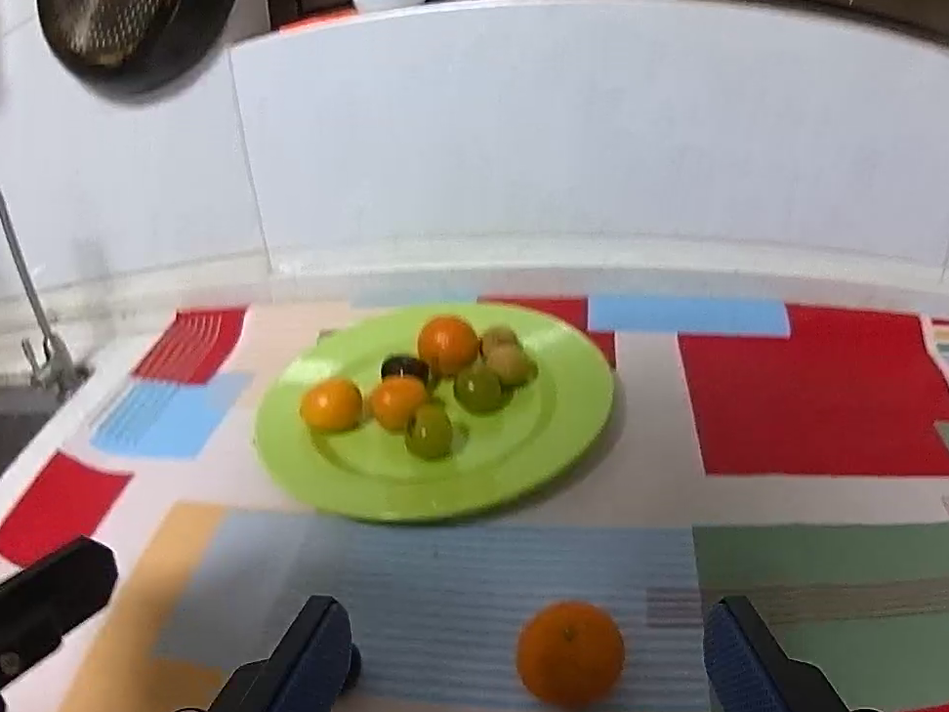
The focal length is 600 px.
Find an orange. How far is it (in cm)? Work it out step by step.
Location: (569, 655)
Edges: (517, 640), (623, 667)
Span in pixels = sqrt((623 - 517)**2 + (667 - 640)**2) = 109 px
Actual span ~ 4.1 cm
Depth = focal length * actual span / span in pixels = 600 * 4.1 / 109 = 22.6 cm
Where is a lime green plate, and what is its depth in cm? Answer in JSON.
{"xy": [363, 475], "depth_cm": 32.2}
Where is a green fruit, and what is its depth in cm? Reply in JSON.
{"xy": [477, 387], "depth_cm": 35.7}
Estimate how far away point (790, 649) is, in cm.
23.3
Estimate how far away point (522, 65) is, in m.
0.367
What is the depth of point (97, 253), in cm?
47.9
